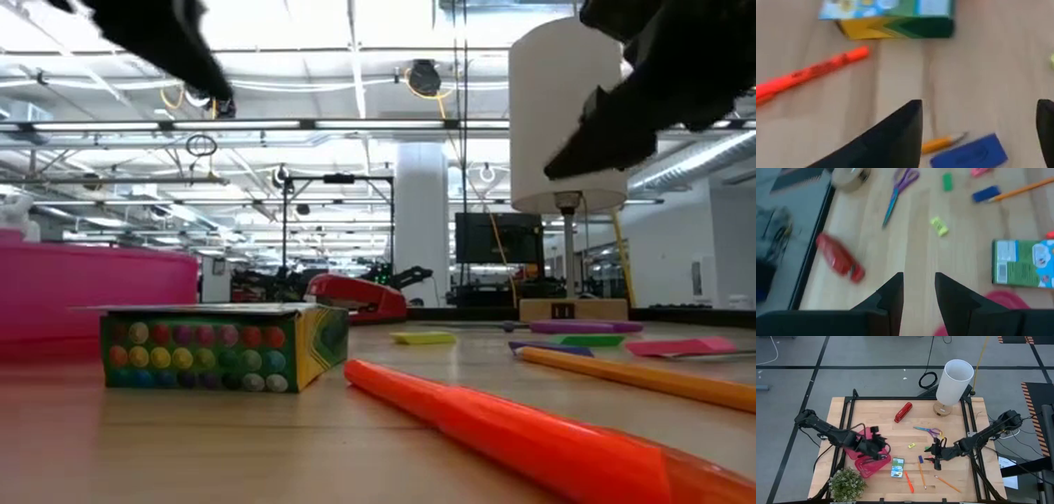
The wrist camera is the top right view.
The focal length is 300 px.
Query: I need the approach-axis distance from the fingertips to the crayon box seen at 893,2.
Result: 16.3 centimeters
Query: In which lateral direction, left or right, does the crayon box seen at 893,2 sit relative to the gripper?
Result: left
